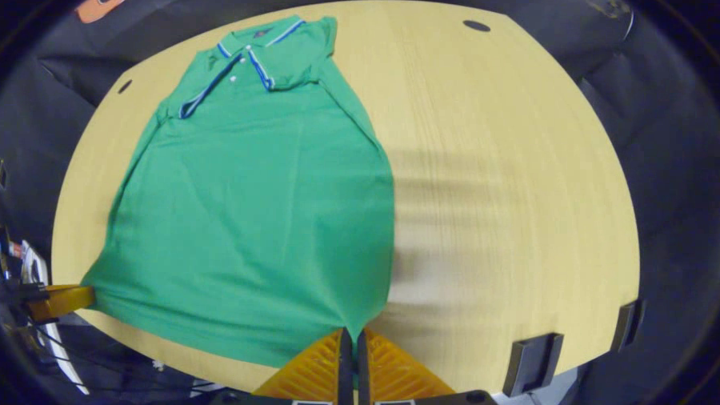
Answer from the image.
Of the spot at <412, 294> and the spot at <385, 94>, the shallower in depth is the spot at <412, 294>.
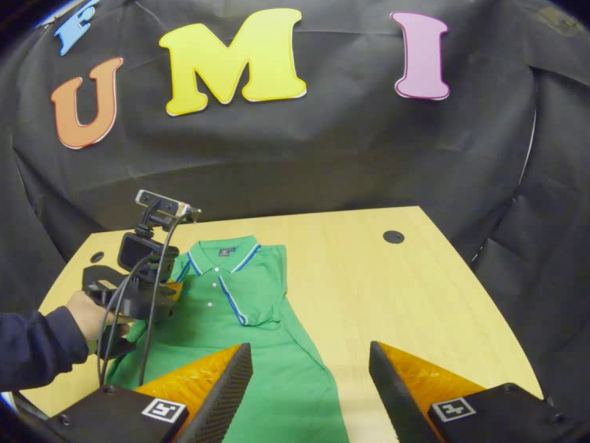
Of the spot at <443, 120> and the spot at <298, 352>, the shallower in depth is the spot at <298, 352>.
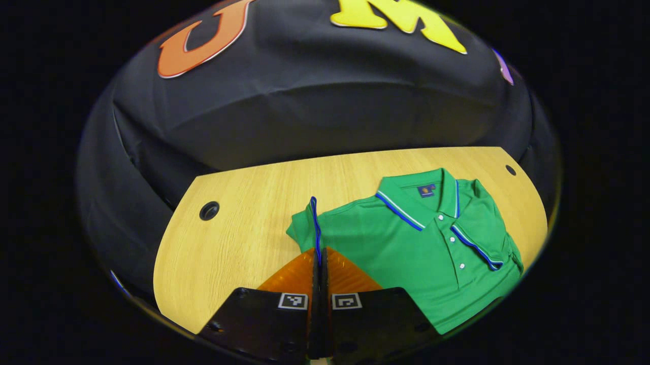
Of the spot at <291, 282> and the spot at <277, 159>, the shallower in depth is the spot at <291, 282>.
